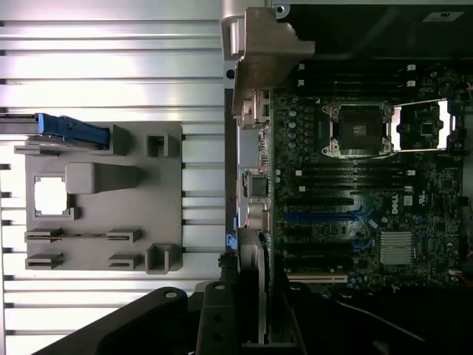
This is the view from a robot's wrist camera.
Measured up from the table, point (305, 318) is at 31.8 cm.
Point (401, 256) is 1.6 cm above the table.
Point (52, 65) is 0.0 cm above the table.
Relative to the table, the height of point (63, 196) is 2.3 cm.
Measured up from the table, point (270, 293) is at 28.6 cm.
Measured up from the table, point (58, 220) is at 1.9 cm.
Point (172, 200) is 0.0 cm above the table.
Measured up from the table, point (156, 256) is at 2.0 cm.
